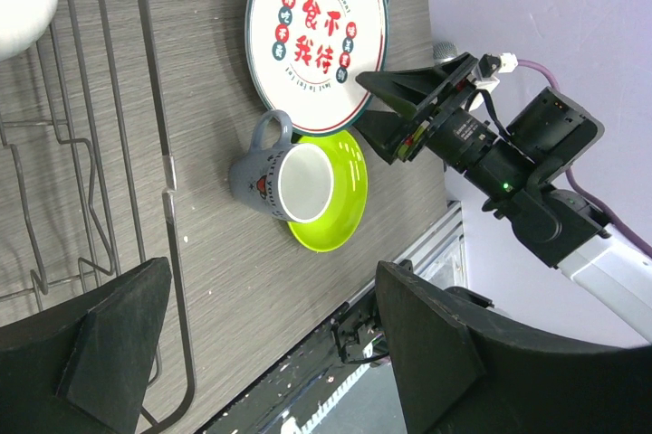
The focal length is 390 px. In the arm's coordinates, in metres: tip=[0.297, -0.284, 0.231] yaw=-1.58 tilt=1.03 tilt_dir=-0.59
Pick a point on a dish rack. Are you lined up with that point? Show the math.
Dish rack: at (58, 72)
Spot straight below the gripper: (88, 227)
Offset right in the image ~ -0.019 m
Offset up in the image ~ 0.113 m
Image right, in the arm's axes = (cos(yaw), sin(yaw)) = (cos(-1.58), sin(-1.58)) = (-0.009, -1.000)
Image up, in the arm's axes = (-sin(yaw), cos(yaw)) = (1.000, -0.009)
Move = offset right * image right + offset up * image up = -0.019 * (-0.009, -1.000) + 0.113 * (1.000, -0.009) = (0.113, 0.018) m
Target = tip + move = (0.297, -0.284) + (0.113, 0.018) = (0.410, -0.266) m
Length of the move = sqrt(0.113**2 + 0.018**2) = 0.114 m
Lined up (within 0.02 m)? 0.114 >= 0.02, so no
